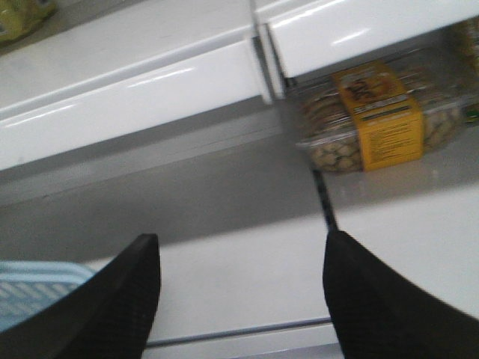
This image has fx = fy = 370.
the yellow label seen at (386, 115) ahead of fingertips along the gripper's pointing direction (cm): 32
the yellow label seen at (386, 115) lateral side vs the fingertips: right
